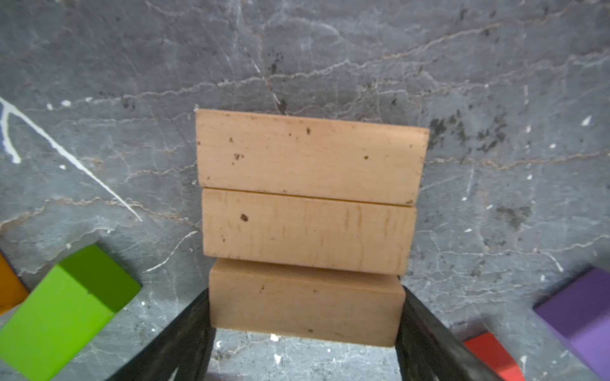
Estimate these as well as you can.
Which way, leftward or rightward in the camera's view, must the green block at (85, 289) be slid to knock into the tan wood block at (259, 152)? rightward
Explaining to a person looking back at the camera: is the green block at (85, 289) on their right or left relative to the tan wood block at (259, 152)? right
